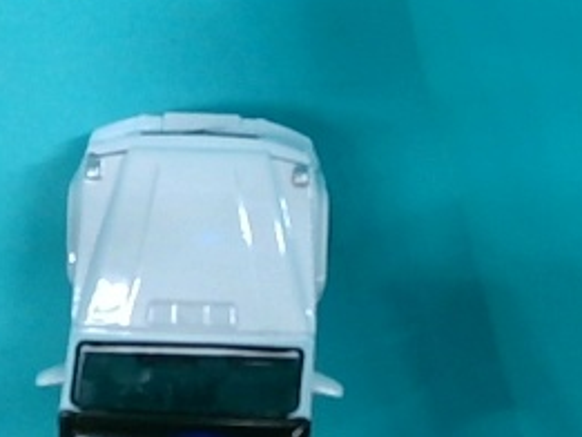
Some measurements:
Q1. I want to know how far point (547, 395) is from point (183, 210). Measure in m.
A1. 0.104 metres.

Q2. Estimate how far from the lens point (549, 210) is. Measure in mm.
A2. 170 millimetres.

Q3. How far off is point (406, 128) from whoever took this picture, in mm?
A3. 202 millimetres.

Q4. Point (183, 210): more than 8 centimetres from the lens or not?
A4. Yes.

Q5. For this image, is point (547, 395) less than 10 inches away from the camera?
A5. Yes.

